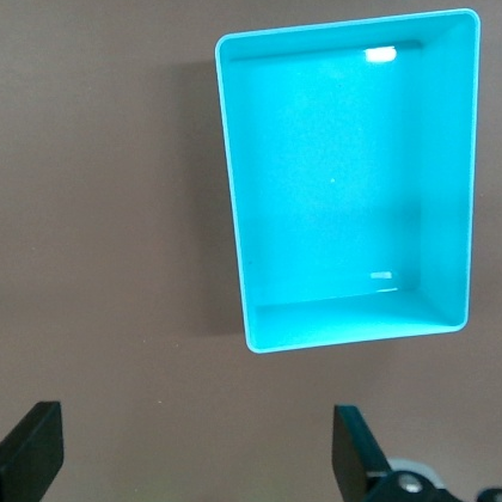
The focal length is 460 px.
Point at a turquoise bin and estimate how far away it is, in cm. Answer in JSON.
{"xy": [350, 116], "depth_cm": 53.0}
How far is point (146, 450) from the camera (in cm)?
64.9
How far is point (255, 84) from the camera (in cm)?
51.9
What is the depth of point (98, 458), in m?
0.65
